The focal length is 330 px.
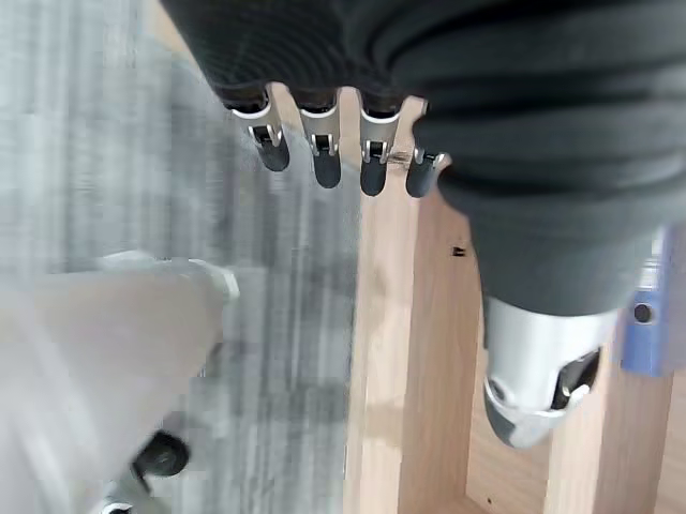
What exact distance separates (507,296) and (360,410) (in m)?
0.623

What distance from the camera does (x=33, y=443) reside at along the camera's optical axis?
9.7cm

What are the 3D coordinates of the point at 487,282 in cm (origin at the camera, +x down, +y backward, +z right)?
(0.1, -6.3, 2.6)

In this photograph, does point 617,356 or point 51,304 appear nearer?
point 51,304

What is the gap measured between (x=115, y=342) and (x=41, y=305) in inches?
1.07

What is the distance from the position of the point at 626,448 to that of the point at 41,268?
0.766 meters

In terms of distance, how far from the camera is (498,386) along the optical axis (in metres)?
0.073

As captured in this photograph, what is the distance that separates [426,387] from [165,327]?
600mm

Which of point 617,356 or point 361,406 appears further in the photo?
point 361,406

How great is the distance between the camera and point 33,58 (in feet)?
1.389

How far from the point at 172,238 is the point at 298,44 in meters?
0.517

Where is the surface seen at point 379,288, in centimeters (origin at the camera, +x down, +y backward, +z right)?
(2.4, -61.6, 5.7)

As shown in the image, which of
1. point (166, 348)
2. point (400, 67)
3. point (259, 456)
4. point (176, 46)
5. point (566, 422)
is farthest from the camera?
point (259, 456)

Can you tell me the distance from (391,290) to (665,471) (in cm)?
46.6

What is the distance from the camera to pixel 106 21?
456 mm

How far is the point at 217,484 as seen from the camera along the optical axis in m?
0.561

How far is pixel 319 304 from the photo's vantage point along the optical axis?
2.069 feet

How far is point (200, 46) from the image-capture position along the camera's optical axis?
2.67 inches

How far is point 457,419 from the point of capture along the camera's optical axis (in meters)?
0.719

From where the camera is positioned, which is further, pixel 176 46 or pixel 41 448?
pixel 176 46

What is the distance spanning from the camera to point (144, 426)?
14.0 cm

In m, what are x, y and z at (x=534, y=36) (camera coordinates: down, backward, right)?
(-0.028, -0.040, 0.022)

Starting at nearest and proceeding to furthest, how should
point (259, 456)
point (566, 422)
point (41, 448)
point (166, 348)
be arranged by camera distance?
point (41, 448) → point (166, 348) → point (566, 422) → point (259, 456)
